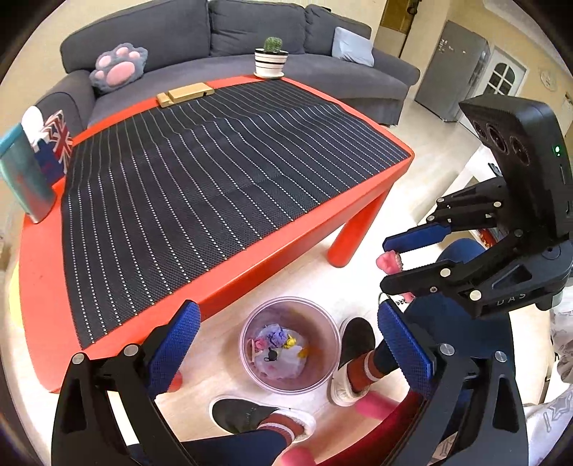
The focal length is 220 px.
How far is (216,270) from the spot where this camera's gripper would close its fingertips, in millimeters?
88

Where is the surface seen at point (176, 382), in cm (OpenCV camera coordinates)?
(-30.3, 37.4, 44.8)

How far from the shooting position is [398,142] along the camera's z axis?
1.300 ft

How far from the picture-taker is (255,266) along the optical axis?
0.200 m

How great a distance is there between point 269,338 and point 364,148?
1.672 feet

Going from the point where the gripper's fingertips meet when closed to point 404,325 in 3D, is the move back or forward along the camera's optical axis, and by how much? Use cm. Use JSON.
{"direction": "back", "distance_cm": 4.9}

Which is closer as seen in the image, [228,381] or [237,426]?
[237,426]

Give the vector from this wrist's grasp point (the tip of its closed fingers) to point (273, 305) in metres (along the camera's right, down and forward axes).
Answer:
(-0.033, 0.103, 0.342)

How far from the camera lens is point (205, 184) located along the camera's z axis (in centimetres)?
24.5

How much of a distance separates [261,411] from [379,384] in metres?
0.372

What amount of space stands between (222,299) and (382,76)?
1.646 metres

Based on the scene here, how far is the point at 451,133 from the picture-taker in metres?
2.129

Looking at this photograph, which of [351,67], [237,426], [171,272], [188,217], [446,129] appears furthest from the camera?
[446,129]

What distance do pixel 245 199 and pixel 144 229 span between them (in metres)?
0.118

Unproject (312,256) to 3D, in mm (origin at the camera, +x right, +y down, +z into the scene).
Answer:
(81, 47, 768)

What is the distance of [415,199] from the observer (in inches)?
41.76

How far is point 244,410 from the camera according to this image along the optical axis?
1.398 feet

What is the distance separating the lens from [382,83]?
1.075 meters

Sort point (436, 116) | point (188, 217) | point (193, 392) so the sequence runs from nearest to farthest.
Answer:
point (188, 217)
point (193, 392)
point (436, 116)

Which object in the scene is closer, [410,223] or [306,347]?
[306,347]

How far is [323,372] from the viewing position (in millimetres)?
406

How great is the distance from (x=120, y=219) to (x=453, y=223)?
33.3 cm

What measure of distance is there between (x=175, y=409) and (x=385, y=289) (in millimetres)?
656

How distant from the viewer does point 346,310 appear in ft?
2.226

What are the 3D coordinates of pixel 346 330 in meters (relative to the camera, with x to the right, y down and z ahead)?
(0.172, 0.264, 0.612)

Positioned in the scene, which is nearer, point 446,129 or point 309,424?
point 309,424

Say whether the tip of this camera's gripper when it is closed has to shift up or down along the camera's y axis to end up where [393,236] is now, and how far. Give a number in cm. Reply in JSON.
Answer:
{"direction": "up", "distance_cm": 4.0}
